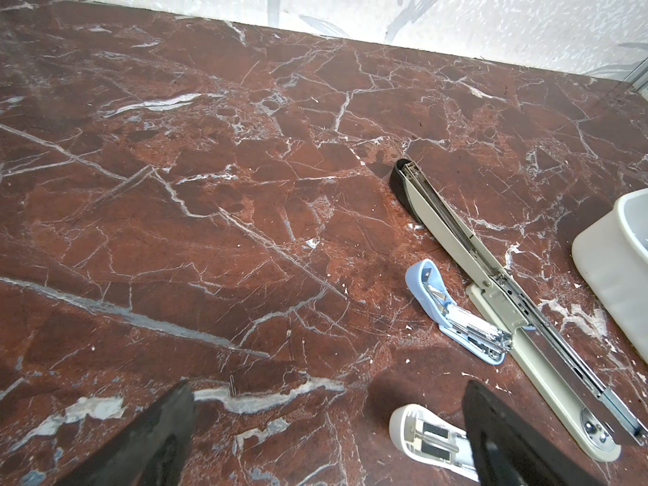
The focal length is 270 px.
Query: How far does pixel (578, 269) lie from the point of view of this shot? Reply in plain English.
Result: Approximately 0.292m.
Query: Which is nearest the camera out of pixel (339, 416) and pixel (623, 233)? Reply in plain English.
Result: That would be pixel (339, 416).
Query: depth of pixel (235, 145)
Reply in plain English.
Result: 0.296m, roughly.
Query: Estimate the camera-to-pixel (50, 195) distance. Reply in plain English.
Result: It's about 0.233m away.
